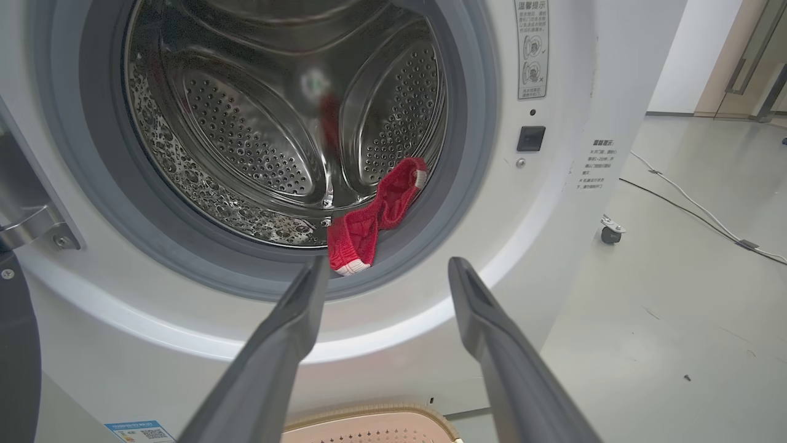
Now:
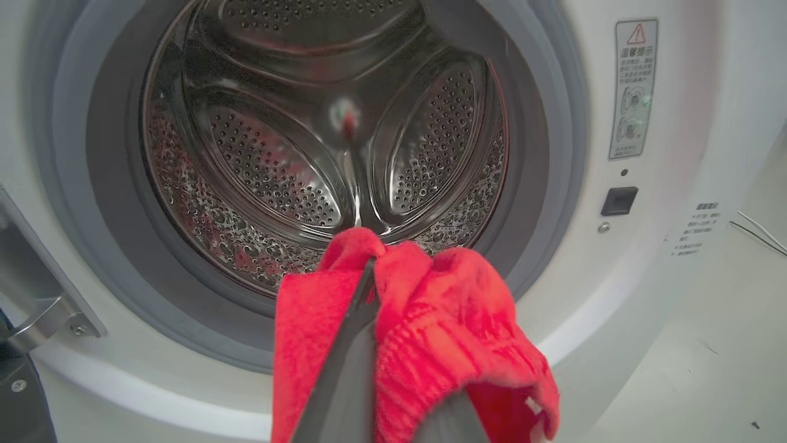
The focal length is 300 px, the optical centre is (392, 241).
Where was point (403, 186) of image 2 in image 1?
[372, 157]
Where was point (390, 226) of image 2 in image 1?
[360, 195]
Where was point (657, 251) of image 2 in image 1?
[565, 184]
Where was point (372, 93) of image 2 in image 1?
[341, 65]
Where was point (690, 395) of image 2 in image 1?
[631, 354]
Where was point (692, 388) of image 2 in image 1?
[634, 348]
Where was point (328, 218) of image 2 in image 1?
[300, 186]
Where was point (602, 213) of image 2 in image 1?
[518, 149]
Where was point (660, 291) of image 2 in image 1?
[572, 223]
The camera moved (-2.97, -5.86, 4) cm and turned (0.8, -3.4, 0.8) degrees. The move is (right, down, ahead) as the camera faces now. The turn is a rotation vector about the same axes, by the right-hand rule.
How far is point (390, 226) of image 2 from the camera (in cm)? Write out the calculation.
Same point in image 1: (360, 195)
Lens distortion: small
Corrected for the turn = (360, 195) rotated by (-0.8, 3.4, -0.8) degrees = (377, 200)
Parallax in y = 200 - 226 = -26 px
Pixels from centre = 200 - 241 = -41 px
Depth = (focal length · move down - pixels from centre · move ahead) / parallax = (300 · (-5.86) - (-41) · 4) / (-26) = (-1758 - (-164)) / (-26) = -1594 / (-26) = 61.3 cm
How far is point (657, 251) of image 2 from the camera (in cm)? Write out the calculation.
Same point in image 1: (565, 184)
Lens distortion: too large to triangulate
Depth by eye ≈ 22.0 cm
